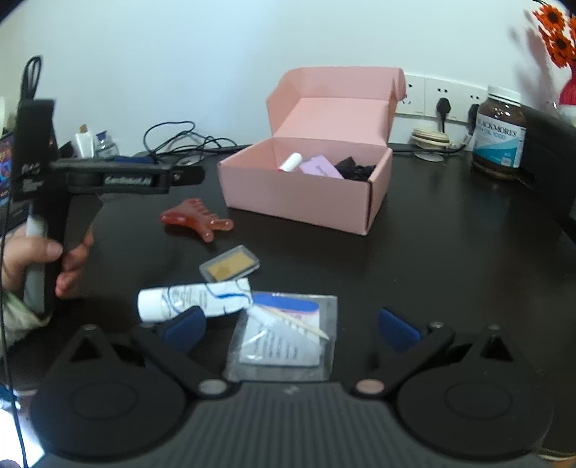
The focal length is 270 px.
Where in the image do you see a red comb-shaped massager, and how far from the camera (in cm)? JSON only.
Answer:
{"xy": [196, 220], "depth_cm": 27.8}

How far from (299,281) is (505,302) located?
0.182 m

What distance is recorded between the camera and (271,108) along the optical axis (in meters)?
0.344

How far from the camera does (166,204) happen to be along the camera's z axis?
0.355 m

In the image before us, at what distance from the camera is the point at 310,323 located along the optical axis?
16.9 centimetres

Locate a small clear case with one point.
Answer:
[230, 268]

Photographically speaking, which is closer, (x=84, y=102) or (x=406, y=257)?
(x=406, y=257)

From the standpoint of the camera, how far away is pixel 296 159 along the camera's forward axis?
0.329 metres

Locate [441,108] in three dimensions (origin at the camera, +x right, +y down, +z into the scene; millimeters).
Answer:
(325, -295, 449)

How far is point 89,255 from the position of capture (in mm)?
270

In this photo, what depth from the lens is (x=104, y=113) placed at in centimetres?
56.4

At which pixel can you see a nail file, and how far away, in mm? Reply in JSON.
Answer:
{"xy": [290, 304], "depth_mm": 185}

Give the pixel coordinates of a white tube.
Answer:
(194, 301)

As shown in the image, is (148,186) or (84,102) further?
(84,102)

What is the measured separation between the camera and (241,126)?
56.2 centimetres

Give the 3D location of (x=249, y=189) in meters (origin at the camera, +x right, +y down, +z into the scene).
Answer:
(-0.044, -0.061, 0.286)

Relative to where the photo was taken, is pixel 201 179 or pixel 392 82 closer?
pixel 201 179

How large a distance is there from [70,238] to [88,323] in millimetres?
78

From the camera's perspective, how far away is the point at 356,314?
18.1 cm

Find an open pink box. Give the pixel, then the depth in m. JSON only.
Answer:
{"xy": [306, 191], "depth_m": 0.254}

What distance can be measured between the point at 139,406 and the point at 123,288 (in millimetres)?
219

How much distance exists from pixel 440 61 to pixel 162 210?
0.613 m
